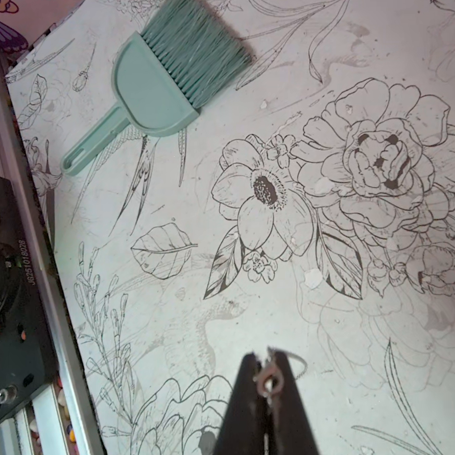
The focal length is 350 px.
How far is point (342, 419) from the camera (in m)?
0.193
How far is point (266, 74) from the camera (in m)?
0.280
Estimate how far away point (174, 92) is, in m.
0.298
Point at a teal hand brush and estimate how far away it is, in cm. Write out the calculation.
Location: (177, 61)
Opposite edges: (65, 172), (218, 19)
Apparent span = √((218 - 65)² + (172 - 19)²) = 216 px
True span ≈ 19.0 cm
Distance from the camera = focal length · true span / apparent span = 350 · 19.0 / 216 = 30.8 cm
